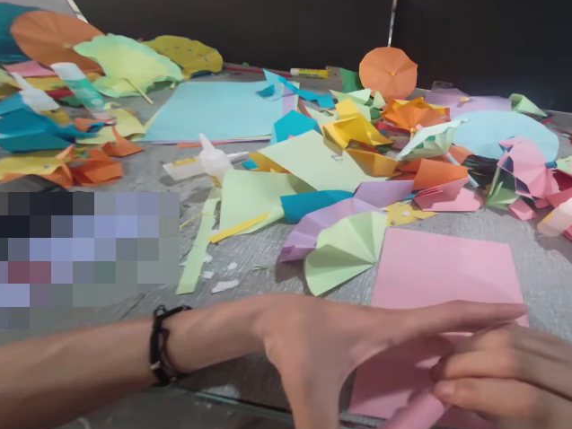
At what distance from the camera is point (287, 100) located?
0.62 m

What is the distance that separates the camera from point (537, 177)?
30.2 cm

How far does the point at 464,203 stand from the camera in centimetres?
34.3

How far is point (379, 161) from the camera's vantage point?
384 millimetres

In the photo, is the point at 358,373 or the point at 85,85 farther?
the point at 85,85

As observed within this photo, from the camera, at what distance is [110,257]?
39.4 centimetres

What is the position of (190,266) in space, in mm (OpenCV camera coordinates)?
(-86, 66, 337)

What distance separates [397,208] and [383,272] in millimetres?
117

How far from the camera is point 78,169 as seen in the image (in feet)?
1.59

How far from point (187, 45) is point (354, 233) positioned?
2.566 ft

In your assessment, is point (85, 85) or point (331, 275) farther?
point (85, 85)

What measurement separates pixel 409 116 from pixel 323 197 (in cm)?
24.0

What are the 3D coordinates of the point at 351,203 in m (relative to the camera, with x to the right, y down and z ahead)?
(0.072, -0.016, 0.326)

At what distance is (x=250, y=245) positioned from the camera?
13.63 inches

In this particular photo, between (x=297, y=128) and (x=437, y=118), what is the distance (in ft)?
0.75

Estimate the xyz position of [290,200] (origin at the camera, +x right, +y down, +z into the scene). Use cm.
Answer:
(0.7, -2.2, 35.5)

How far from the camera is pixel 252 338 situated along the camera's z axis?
0.695ft

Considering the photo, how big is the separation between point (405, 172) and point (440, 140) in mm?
85

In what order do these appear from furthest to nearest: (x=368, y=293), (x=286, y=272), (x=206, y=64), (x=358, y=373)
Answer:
1. (x=206, y=64)
2. (x=286, y=272)
3. (x=368, y=293)
4. (x=358, y=373)

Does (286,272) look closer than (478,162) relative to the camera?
Yes

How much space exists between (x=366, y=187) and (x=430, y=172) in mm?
96

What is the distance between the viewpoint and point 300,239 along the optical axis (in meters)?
0.32

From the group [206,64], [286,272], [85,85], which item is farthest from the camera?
[206,64]
